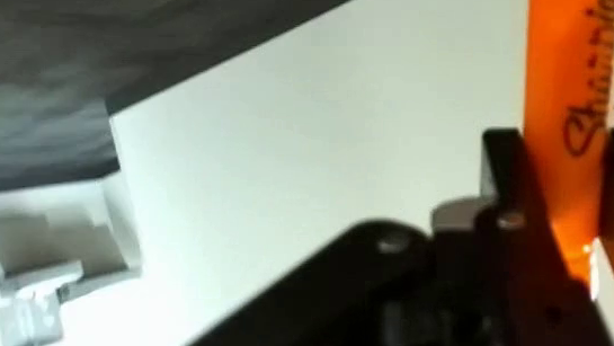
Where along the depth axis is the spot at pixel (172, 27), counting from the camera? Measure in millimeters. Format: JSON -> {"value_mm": 3598}
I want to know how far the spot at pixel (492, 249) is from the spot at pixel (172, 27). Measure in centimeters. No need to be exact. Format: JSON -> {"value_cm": 359}
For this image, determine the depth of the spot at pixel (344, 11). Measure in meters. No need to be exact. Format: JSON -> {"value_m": 3.84}
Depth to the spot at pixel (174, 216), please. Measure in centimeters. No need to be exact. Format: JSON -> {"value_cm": 457}
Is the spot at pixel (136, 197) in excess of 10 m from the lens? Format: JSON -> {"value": false}
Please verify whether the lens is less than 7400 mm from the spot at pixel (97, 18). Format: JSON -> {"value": true}
